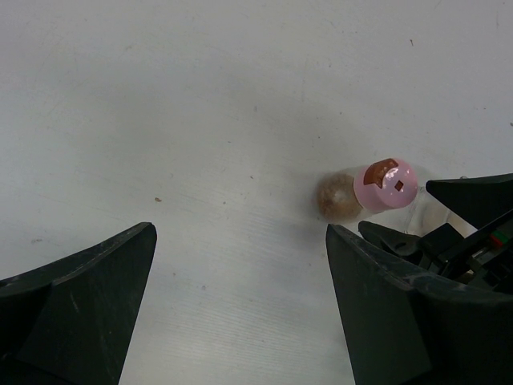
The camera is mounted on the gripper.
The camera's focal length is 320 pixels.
The pink-capped jar at x=378, y=180 is positioned to the gripper's right.
The remaining forward travel before the fingers are even with the pink-capped jar at x=378, y=180 is 10.7cm.
